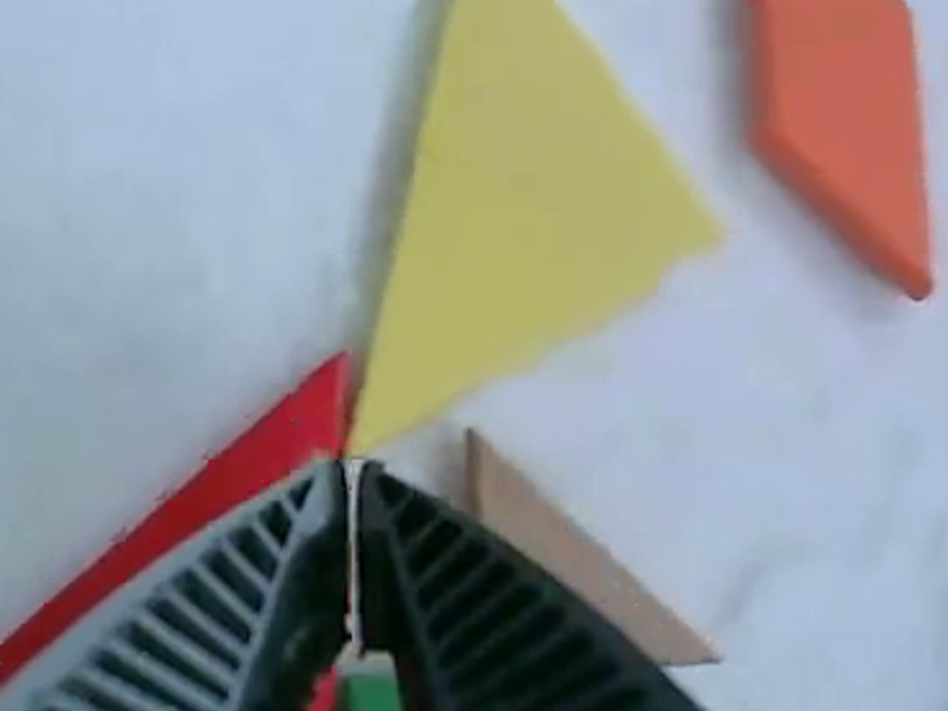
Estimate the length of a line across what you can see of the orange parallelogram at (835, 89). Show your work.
Real size ≈ 2.6 cm
Edge pixels: (744, 96), (921, 83)
Apparent size = √((921 - 744)² + (96 - 83)²) = 177 px
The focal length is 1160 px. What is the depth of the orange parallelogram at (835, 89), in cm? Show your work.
Depth = focal length × real size / apparent size = 1160 × 2.6 / 177 = 17.0 cm
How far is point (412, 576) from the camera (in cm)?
10.9
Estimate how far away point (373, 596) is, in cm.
11.3
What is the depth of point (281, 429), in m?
0.158
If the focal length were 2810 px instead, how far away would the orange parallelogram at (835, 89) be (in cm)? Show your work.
Depth = focal length × real size / apparent size = 2810 × 2.6 / 177 = 41.3 cm
